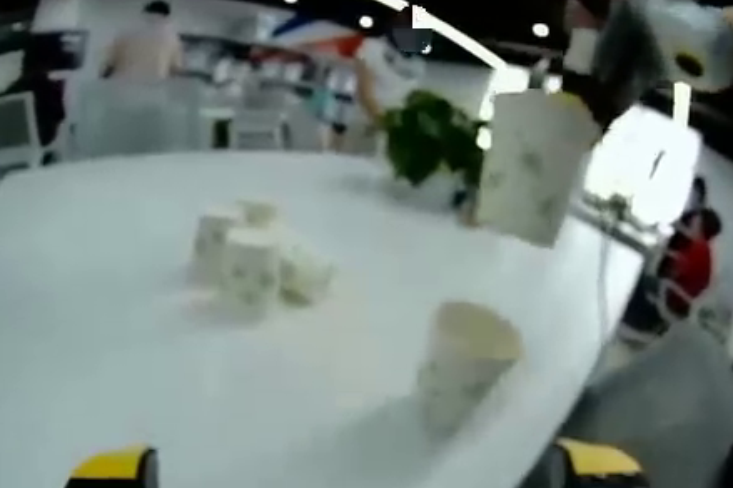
If the items were numbered upward starting from the bottom of the picture, which of the plant at (429, 139) or the lone cup at (463, 361) gets the smaller number?
Answer:
the lone cup
Dragging both straight at the camera, does the plant at (429, 139) reach it after the lone cup at (463, 361)?
Answer:
yes
